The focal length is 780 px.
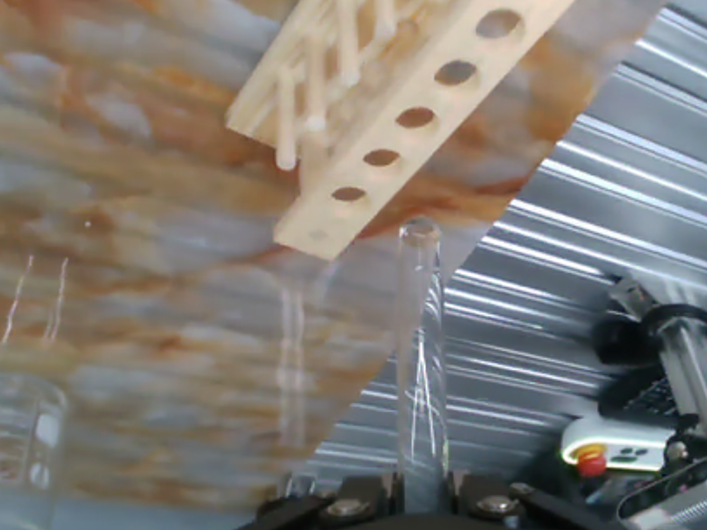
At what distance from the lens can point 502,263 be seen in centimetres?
57.3

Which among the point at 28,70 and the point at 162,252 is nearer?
the point at 28,70

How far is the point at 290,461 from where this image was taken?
804 mm

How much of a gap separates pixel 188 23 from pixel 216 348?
0.295m

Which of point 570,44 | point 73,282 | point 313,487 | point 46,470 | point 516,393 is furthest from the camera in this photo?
point 313,487

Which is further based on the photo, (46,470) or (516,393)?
(516,393)

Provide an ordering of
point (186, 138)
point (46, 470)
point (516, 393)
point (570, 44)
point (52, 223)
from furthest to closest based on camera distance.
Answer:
point (516, 393), point (46, 470), point (52, 223), point (186, 138), point (570, 44)

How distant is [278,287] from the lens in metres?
0.579

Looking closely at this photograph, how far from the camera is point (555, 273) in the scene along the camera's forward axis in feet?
1.921

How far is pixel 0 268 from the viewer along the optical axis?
1.797 feet

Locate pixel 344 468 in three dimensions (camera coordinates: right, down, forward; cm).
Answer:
(-0.9, 21.4, 82.9)

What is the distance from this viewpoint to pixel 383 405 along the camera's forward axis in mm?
728

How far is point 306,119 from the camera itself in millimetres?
362

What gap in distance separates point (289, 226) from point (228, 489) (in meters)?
0.517

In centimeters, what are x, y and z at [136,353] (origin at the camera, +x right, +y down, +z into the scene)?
(-16.8, 6.9, 63.5)

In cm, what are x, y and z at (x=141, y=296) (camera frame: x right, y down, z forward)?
(-14.9, 2.2, 57.8)

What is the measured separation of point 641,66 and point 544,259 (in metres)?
0.174

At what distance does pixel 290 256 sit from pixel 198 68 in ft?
0.529

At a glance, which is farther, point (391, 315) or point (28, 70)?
point (391, 315)

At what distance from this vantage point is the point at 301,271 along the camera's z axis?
1.857 feet

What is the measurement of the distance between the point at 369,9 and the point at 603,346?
377 millimetres

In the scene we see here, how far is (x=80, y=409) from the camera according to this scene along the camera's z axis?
27.43 inches

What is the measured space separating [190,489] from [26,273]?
14.53 inches
